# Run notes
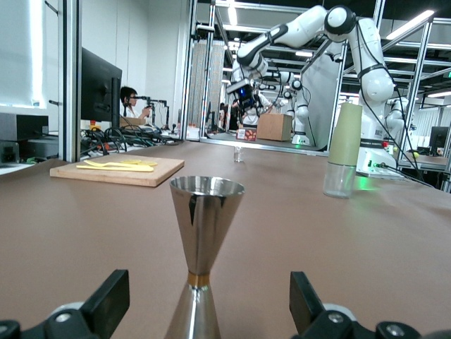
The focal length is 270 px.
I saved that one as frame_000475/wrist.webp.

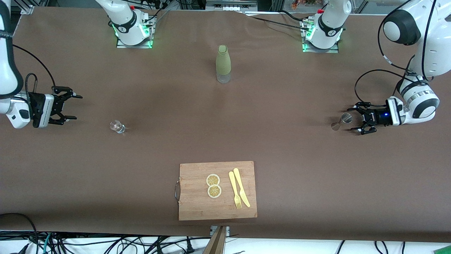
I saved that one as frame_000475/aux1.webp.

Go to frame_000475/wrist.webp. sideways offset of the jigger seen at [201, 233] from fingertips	0.2 inches to the left.
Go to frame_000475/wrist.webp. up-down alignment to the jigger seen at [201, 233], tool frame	1.1 inches up.
